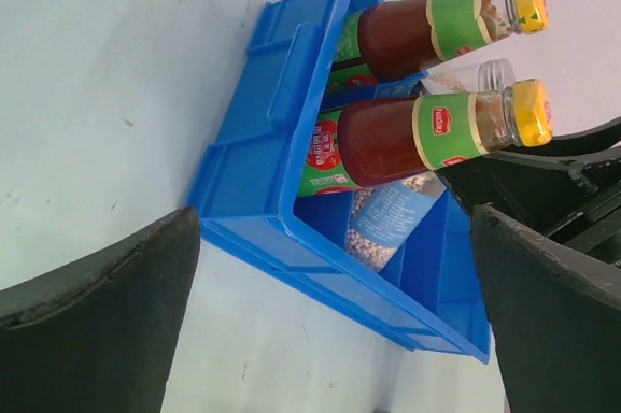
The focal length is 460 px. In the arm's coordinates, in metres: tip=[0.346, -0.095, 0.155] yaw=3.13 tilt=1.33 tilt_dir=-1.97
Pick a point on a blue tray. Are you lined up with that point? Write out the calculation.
Blue tray: at (291, 219)
Where the gripper would land if lowered straight down: (89, 238)
Gap right in the image ≈ 0.053 m
Gap up in the image ≈ 0.008 m
Image right, in the arm's axes = (cos(yaw), sin(yaw)) = (cos(3.13), sin(3.13)) = (-1.000, 0.012)
Image up, in the arm's axes = (-sin(yaw), cos(yaw)) = (-0.012, -1.000)
Move = gap right × image right + gap up × image up = 0.053 × (-1.000, 0.012) + 0.008 × (-0.012, -1.000) = (-0.053, -0.007) m
Target = tip + move = (0.346, -0.095) + (-0.053, -0.007) = (0.293, -0.102) m
Distance to move = √((-0.053)² + (-0.007)²) = 0.053 m
Lined up (within 0.02 m)? 0.053 ≥ 0.02, so no
